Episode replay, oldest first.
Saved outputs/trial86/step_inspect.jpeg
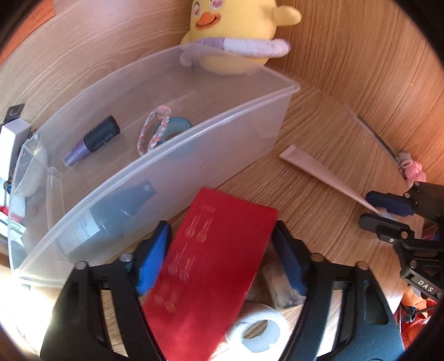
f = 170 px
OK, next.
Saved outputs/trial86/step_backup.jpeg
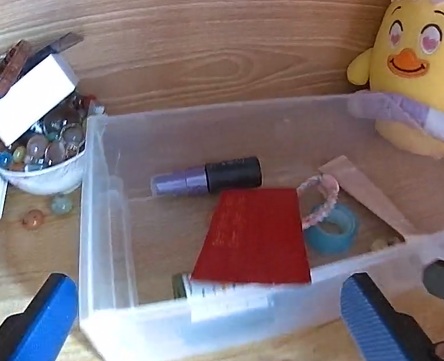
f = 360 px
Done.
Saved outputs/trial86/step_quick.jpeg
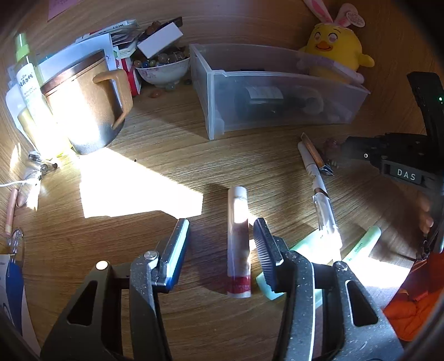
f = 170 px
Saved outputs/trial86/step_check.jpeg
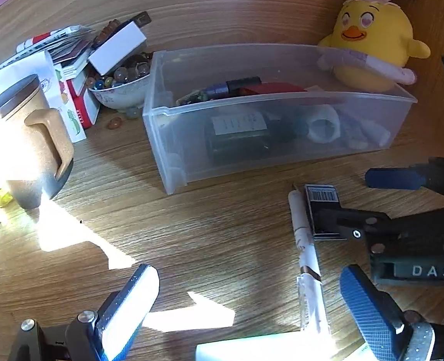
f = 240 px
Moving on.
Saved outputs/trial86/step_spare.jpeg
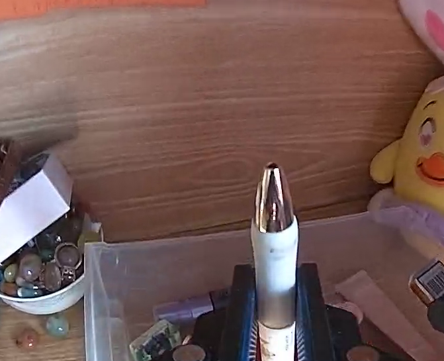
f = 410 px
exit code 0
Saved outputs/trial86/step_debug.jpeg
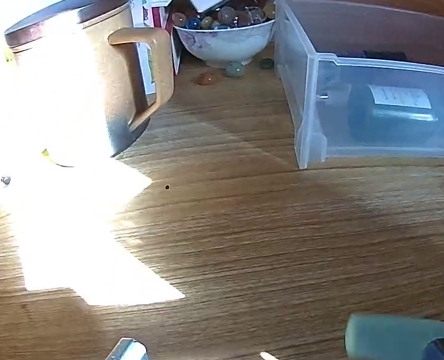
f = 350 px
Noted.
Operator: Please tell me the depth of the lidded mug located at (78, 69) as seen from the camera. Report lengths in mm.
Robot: 192
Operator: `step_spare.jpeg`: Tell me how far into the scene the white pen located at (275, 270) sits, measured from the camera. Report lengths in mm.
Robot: 104
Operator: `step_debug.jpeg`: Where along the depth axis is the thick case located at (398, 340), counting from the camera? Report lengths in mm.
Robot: 111
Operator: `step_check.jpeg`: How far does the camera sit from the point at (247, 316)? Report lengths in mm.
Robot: 125
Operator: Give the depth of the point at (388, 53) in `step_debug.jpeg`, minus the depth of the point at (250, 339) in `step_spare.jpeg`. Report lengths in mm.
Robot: 205
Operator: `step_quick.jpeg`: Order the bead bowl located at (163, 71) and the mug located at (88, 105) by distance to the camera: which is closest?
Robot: mug
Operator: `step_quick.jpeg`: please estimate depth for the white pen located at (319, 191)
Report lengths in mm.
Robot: 125
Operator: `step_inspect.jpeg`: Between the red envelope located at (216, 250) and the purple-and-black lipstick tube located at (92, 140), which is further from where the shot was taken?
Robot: purple-and-black lipstick tube
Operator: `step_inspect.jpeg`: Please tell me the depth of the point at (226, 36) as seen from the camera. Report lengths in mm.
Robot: 157
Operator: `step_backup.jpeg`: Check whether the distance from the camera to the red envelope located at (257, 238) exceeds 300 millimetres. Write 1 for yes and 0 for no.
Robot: 0
